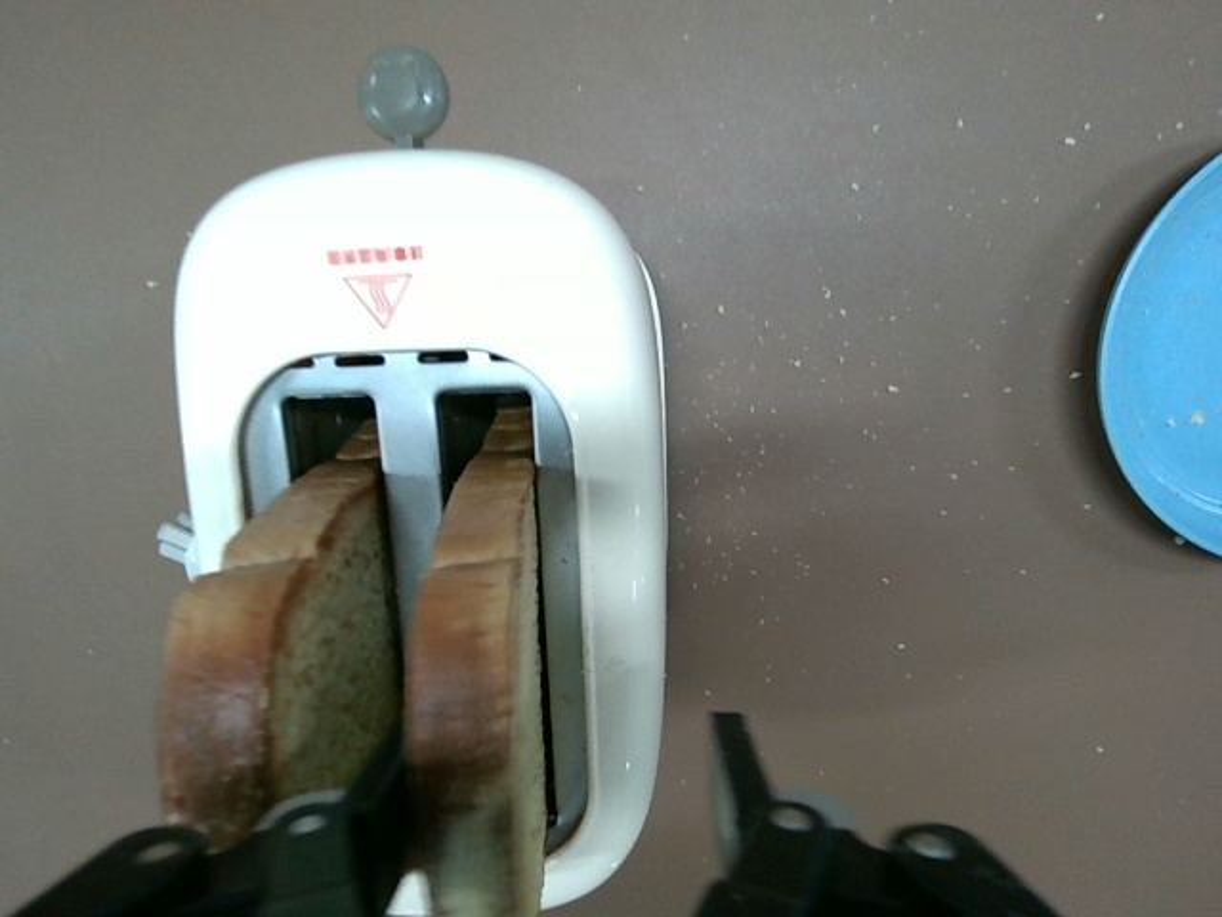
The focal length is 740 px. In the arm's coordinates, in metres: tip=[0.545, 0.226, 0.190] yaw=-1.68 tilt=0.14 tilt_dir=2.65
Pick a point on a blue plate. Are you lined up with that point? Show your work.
Blue plate: at (1159, 352)
Spot straight below the gripper: (586, 667)
Gap right in the picture ≈ 0.244 m
Gap up in the picture ≈ 0.070 m
Picture right, in the arm's axes = (cos(yaw), sin(yaw)) = (cos(-1.68), sin(-1.68)) = (-0.109, -0.994)
Picture up, in the arm's axes = (-sin(yaw), cos(yaw)) = (0.994, -0.109)
Move = gap right × picture right + gap up × picture up = 0.244 × (-0.109, -0.994) + 0.070 × (0.994, -0.109) = (0.043, -0.250) m
Goal = tip + move = (0.545, 0.226) + (0.043, -0.250) = (0.588, -0.024) m
Distance to move = √(0.043² + (-0.250)²) = 0.254 m
Lined up (within 0.02 m)? 0.254 ≥ 0.02, so no
